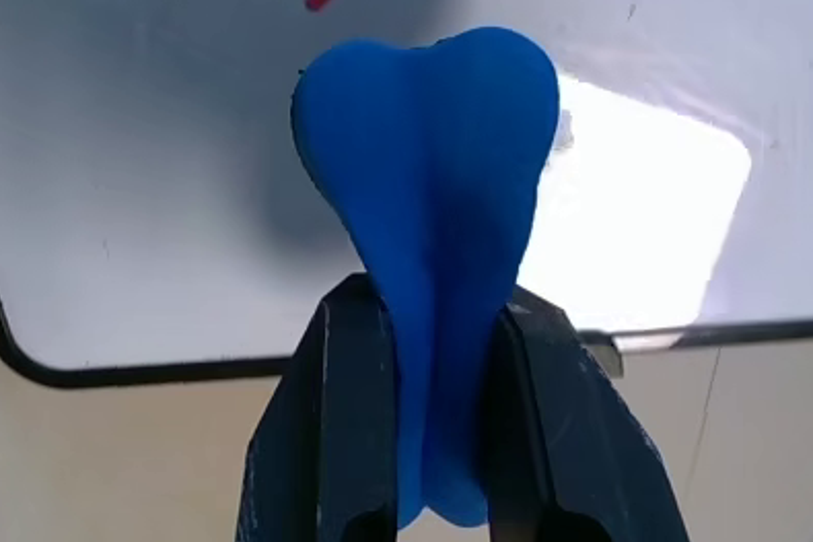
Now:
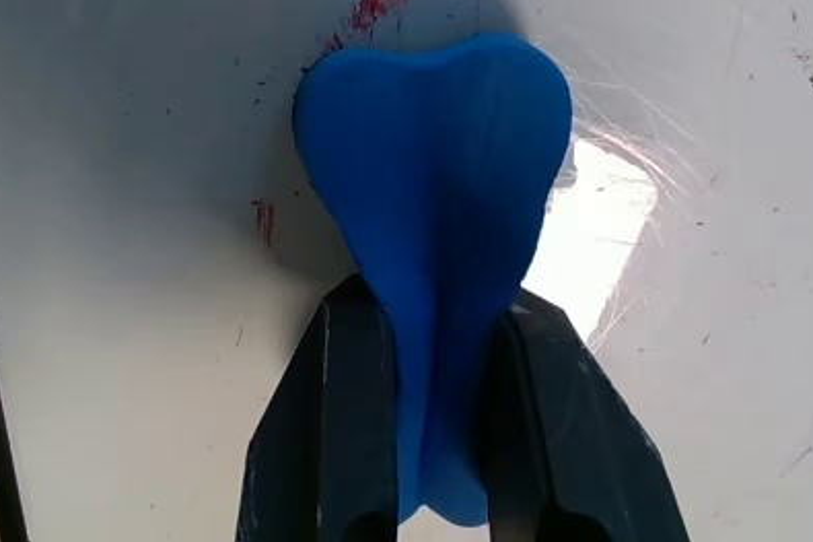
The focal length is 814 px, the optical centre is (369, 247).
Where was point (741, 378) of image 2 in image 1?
[681, 61]
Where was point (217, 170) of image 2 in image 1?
out of view
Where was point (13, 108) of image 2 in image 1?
out of view
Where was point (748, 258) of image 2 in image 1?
out of view
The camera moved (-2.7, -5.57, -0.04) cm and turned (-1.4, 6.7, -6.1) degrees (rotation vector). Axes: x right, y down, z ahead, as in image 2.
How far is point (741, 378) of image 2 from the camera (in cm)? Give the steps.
In image 1: (681, 61)
Lens distortion: small
With the camera's turn undone = (681, 61) rotated by (1.4, -6.7, 6.1) degrees = (596, 76)
Disparity in y = 76 - 378 = -302 px
Pixels from centre = 76 - 247 = -171 px
Depth = (focal length * move down - pixels from centre * move ahead) / disparity = (814 * (-5.57) - (-171) * (-0.04)) / (-302) = (-4533.98 - 6.84) / (-302) = -4540.82 / (-302) = 15.0 cm
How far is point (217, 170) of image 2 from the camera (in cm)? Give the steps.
In image 1: out of view, so can't triangulate
Estimated depth ≈ 12.1 cm
